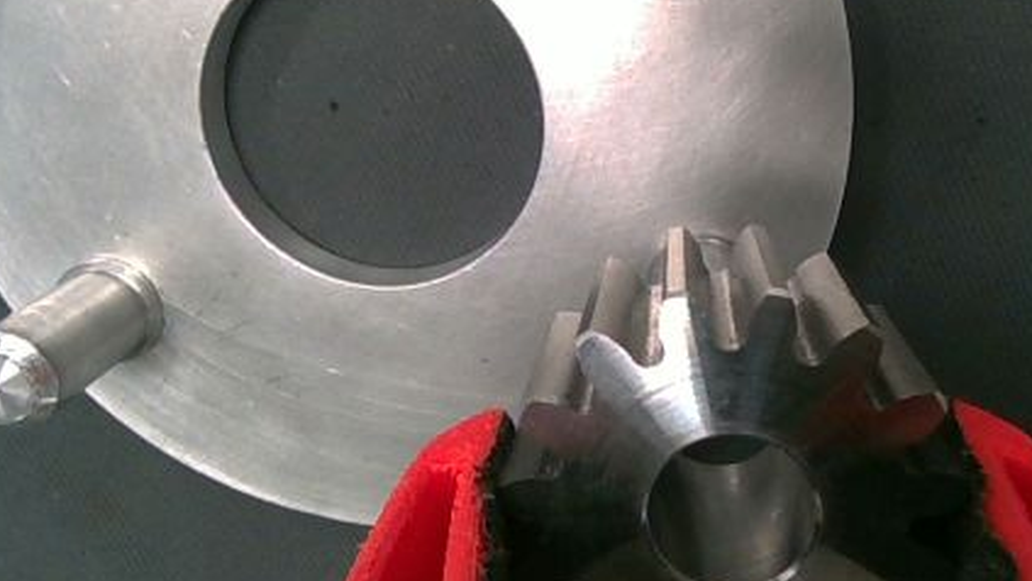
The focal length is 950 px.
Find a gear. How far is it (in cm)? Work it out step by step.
Pixel: (733, 467)
Edge pixels: (524, 404), (941, 543)
Size in pixels = √((941 − 524)² + (543 − 404)²) = 440 px
Real size ≈ 3.9 cm
Distance = focal length × real size ÷ size in pixels = 950 × 3.9 ÷ 440 = 8.4 cm
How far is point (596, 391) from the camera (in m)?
0.08
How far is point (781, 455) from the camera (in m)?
0.09
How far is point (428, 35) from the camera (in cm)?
13.3
